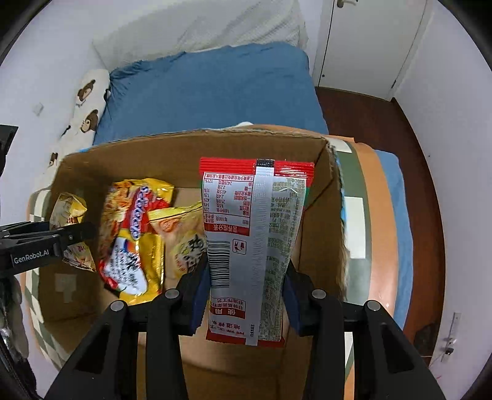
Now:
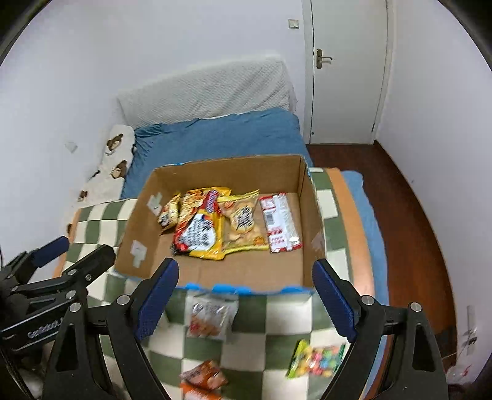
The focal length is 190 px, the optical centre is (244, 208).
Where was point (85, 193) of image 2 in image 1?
[55, 155]
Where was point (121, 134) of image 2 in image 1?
[94, 80]
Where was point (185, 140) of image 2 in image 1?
[166, 78]
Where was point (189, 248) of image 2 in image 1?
[119, 285]
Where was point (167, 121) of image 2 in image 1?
[148, 57]
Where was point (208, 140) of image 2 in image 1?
[192, 76]
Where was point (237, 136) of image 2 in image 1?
[229, 71]
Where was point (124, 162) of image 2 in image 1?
[96, 111]
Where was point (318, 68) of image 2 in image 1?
[339, 6]
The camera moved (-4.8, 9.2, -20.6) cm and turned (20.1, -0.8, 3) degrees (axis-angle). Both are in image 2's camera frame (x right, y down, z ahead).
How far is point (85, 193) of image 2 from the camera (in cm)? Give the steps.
In image 1: (55, 155)
Lens distortion: too large to triangulate
Estimated depth ≈ 90.8 cm
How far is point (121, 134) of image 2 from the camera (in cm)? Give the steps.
In image 1: (94, 80)
Lens distortion: too large to triangulate
Estimated depth ≈ 116.6 cm
